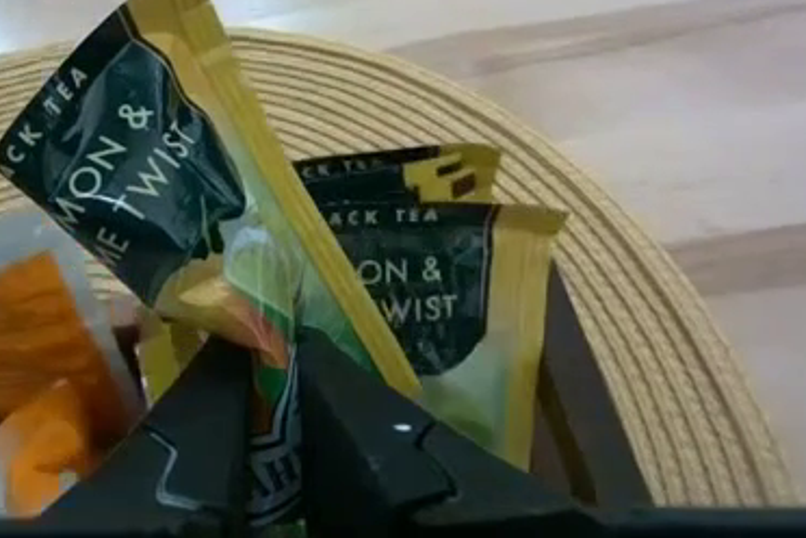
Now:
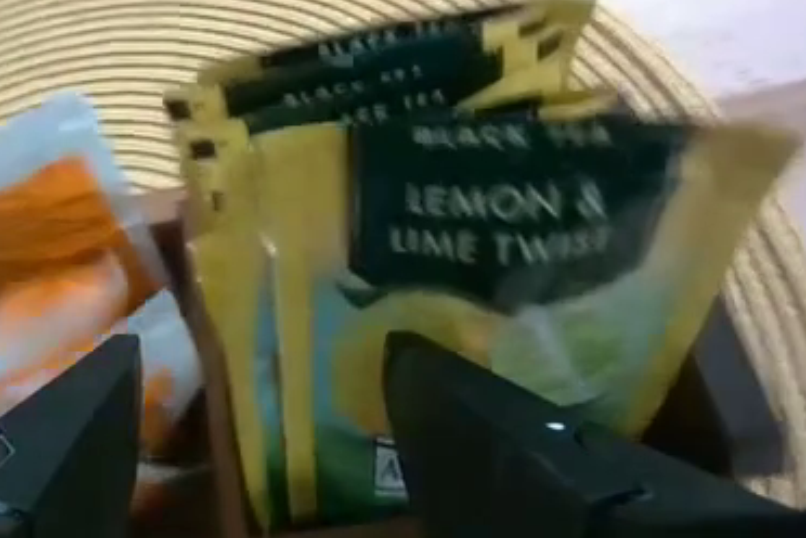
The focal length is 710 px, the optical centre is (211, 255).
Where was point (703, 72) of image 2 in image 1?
[660, 219]
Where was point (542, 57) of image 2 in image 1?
[459, 194]
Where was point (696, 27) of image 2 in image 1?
[654, 177]
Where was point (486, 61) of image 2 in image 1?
[404, 195]
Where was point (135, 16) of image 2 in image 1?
hidden
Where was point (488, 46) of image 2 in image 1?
[407, 183]
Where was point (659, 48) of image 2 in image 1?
[618, 195]
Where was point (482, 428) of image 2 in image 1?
on the gripper
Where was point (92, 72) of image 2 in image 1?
hidden
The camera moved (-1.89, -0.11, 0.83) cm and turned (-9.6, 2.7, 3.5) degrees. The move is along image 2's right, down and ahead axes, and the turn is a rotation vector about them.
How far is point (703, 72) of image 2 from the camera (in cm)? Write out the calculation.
Same point in image 1: (660, 219)
Lens distortion: small
Corrected for the turn = (660, 219) rotated by (9.6, -2.7, -3.5) degrees = (619, 74)
Parallax in x = 619 - 703 = -84 px
Pixels from centre = 619 - 211 = 408 px
Depth = (focal length · move right - pixels from centre · move ahead) / parallax = (710 · (-1.89) - 408 · 0.83) / (-84) = (-1341.9 - 338.64) / (-84) = -1680.54 / (-84) = 20.0 cm
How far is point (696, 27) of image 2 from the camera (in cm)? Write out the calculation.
Same point in image 1: (654, 177)
Lens distortion: small
Corrected for the turn = (654, 177) rotated by (9.6, -2.7, -3.5) degrees = (614, 31)
Parallax in x = 614 - 696 = -82 px
Pixels from centre = 614 - 211 = 403 px
Depth = (focal length · move right - pixels from centre · move ahead) / parallax = (710 · (-1.89) - 403 · 0.83) / (-82) = (-1341.9 - 334.49) / (-82) = -1676.39 / (-82) = 20.4 cm
